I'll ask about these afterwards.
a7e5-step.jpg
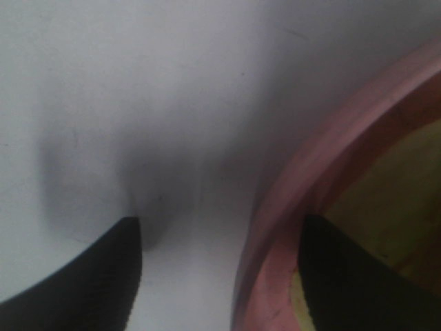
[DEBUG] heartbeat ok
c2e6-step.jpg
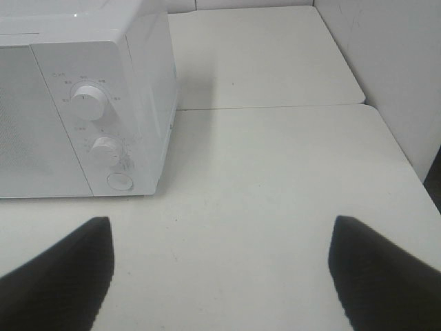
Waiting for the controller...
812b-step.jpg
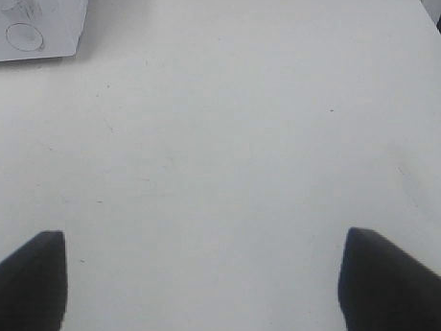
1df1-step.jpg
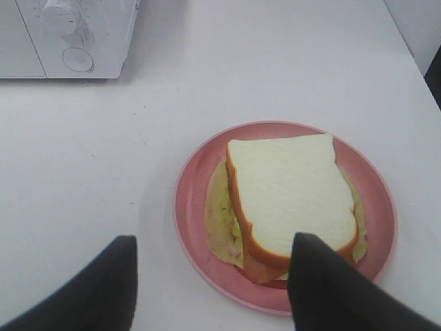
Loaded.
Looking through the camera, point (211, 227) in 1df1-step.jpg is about 39 cm away.
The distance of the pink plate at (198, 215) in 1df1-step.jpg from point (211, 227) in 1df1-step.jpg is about 2 cm.
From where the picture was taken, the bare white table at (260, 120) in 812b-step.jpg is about 47 cm away.
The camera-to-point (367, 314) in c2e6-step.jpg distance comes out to 10 cm.
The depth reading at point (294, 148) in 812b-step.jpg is 45 cm.
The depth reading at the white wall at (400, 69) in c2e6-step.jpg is 59 cm.
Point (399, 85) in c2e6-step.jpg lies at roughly 59 cm from the camera.
